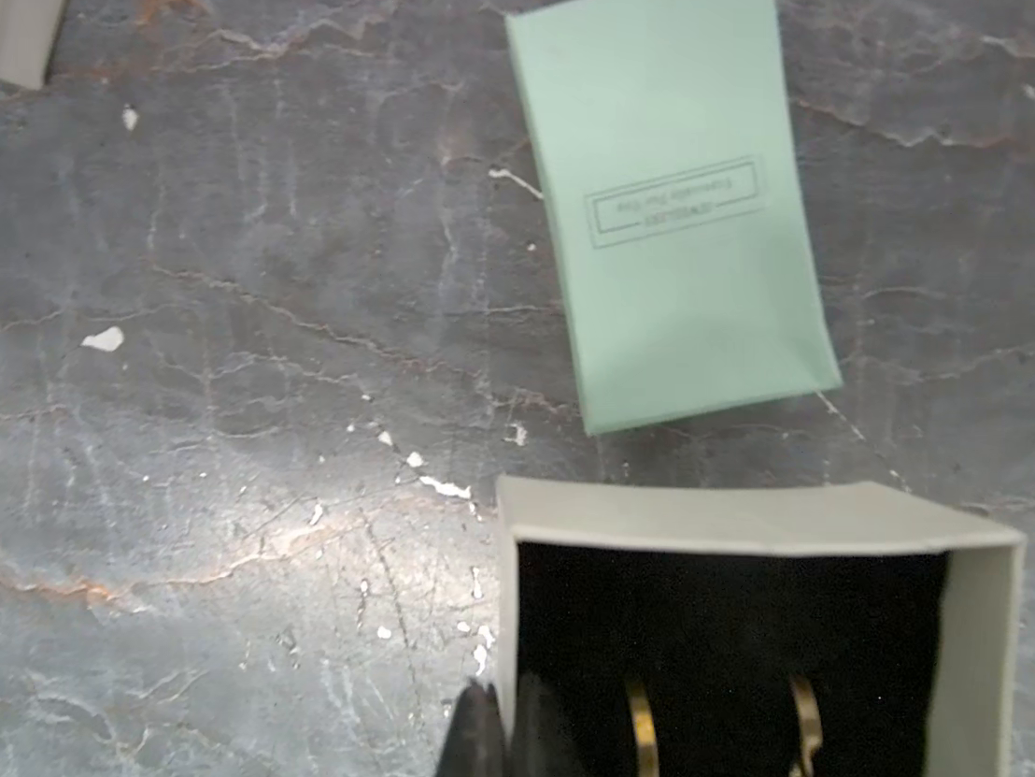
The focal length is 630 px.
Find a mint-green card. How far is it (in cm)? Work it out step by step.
Pixel: (673, 187)
Opposite edges: (548, 213), (796, 166)
Size in pixels = √((796 - 548)² + (213 - 166)²) = 252 px
True size ≈ 4.8 cm
Distance from the camera = focal length · true size / size in pixels = 630 · 4.8 / 252 = 12.0 cm
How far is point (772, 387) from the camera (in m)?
0.123
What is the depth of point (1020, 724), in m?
0.154
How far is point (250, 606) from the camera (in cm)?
17.1
